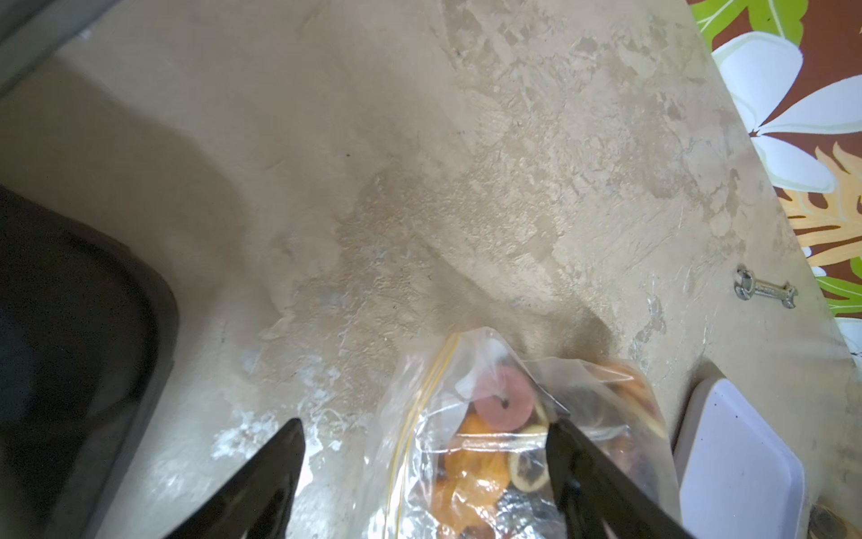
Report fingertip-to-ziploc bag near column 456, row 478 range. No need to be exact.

61 mm.

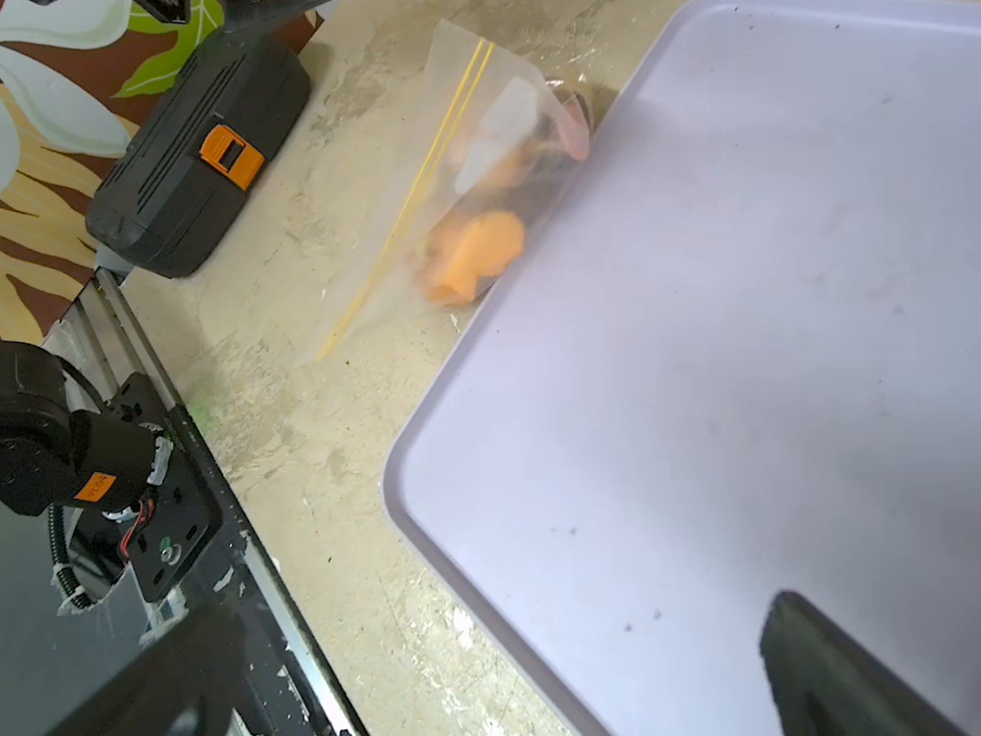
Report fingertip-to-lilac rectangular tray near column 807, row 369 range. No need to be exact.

212 mm.

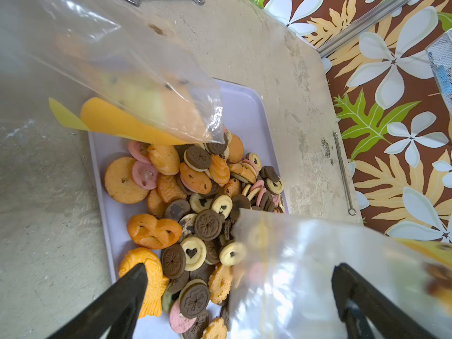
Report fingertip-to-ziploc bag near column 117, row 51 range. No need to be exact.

134 mm.

